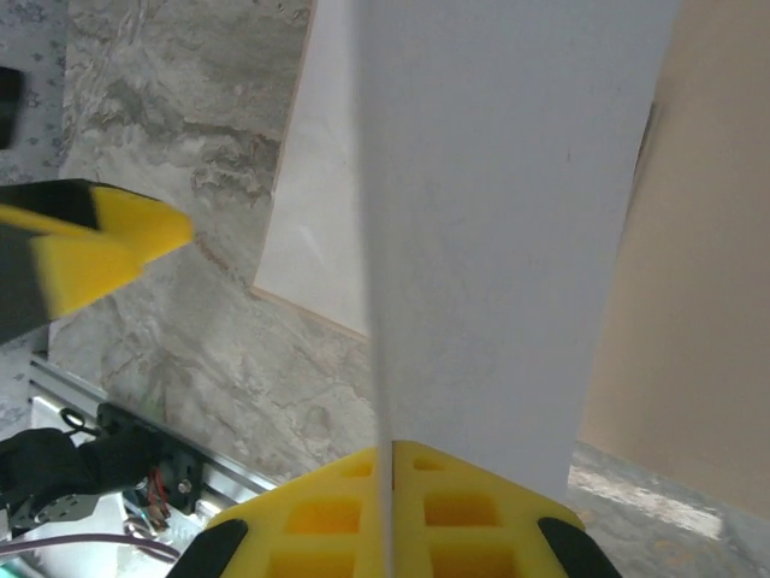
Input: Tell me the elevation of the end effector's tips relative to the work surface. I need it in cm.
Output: I'd estimate 23.5 cm.
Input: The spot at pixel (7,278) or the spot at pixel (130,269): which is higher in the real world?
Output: It's the spot at pixel (7,278).
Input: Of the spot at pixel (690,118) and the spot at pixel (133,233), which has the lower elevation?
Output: It's the spot at pixel (690,118).
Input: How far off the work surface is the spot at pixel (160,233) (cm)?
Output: Its height is 13.9 cm.
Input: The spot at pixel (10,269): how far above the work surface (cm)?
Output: Its height is 23.5 cm.
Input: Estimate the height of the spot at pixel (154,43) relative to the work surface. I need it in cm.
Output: Its height is 0.0 cm.
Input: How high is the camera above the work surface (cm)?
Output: The camera is at 31.4 cm.
